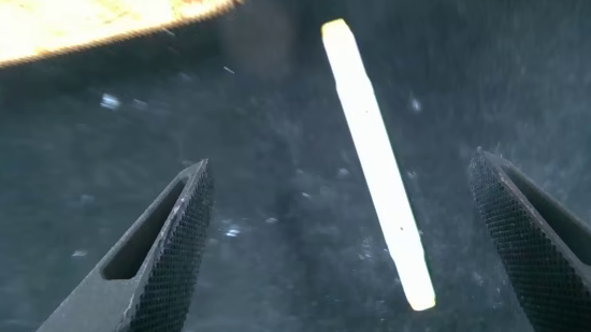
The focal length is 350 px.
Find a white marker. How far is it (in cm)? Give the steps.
Location: (355, 87)
Edges: (333, 22), (425, 308)
Span in the image = √((425 − 333)² + (308 − 22)²) = 300 px
Physical span ≈ 15.7 cm
Distance = focal length × physical span / span in the image = 350 × 15.7 / 300 = 18.3 cm
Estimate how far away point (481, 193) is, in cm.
11.6
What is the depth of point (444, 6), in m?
0.183
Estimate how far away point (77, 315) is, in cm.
6.7
